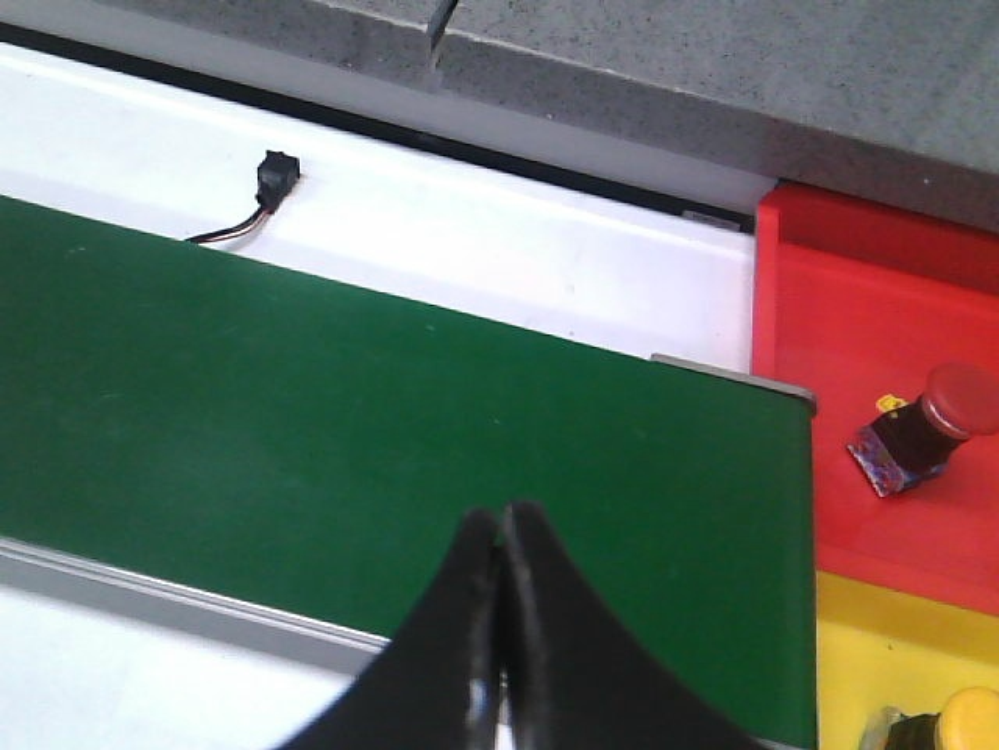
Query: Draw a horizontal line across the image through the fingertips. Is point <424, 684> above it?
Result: No.
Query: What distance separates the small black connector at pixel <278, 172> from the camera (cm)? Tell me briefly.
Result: 47.0 centimeters.
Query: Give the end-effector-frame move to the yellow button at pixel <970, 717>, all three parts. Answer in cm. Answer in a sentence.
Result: Move the gripper 16.4 centimeters right, 14.4 centimeters down and 11.4 centimeters forward.
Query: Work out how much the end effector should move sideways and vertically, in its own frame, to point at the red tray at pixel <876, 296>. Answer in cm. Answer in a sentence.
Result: Aligning the claw with the red tray at pixel <876, 296> in the tool frame takes 23.4 centimeters right and 6.4 centimeters down.
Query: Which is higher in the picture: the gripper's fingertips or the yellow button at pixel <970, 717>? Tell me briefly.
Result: The gripper's fingertips are higher in the picture.
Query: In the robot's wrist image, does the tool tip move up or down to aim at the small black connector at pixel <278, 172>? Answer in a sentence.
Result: Shift up, then it points at the small black connector at pixel <278, 172>.
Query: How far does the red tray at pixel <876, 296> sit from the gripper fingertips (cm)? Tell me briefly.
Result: Roughly 44.6 centimeters.
